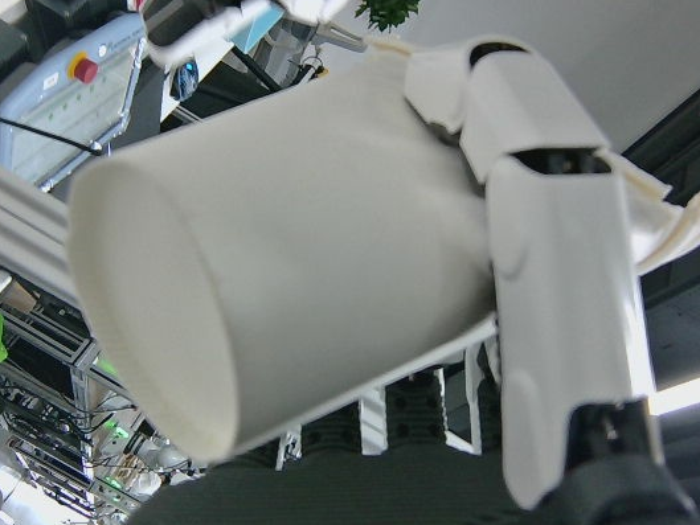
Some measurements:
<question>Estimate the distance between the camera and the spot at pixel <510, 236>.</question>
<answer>Roughly 8.3 cm from the viewpoint.</answer>
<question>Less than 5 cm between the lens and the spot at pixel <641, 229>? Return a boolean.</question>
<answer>False</answer>
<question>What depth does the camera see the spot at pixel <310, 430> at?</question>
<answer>12.9 cm, roughly.</answer>
